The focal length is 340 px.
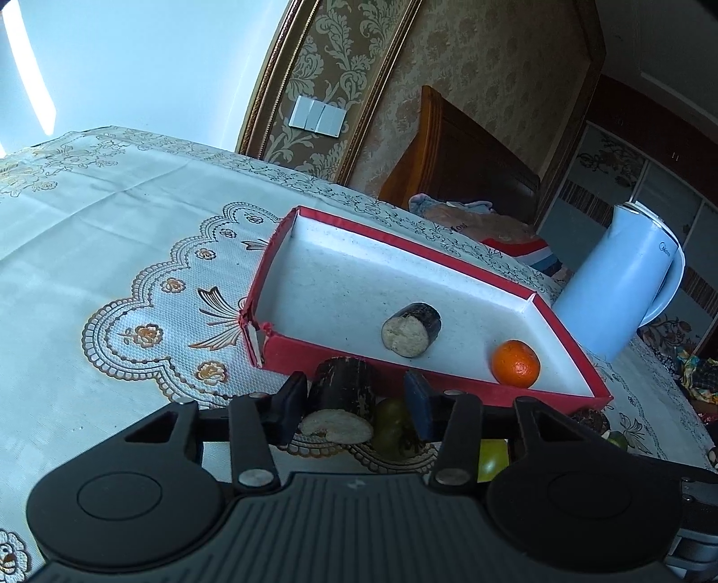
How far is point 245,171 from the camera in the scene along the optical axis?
474mm

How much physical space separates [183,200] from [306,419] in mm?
292

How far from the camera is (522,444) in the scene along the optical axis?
0.070m

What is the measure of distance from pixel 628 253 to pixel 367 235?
0.380 metres

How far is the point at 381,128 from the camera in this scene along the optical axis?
3.481 feet

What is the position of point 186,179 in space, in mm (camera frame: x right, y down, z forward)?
(-212, -150, 365)

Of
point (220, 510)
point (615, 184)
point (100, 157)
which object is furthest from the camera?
point (615, 184)

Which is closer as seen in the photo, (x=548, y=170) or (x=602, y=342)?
(x=602, y=342)

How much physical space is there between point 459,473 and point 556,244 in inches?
149.66

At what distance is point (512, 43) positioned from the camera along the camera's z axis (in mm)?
1159

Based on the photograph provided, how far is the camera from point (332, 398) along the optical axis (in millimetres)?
130

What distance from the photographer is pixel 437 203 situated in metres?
1.187

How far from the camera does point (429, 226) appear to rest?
1.906ft

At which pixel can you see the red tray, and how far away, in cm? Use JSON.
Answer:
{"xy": [292, 354], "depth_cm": 16.4}

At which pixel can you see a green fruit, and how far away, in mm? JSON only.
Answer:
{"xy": [396, 431], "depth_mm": 147}

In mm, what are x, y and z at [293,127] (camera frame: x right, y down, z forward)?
(-164, -456, 803)

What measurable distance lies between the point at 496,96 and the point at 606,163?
2.298 m

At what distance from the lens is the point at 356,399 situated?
0.132 metres
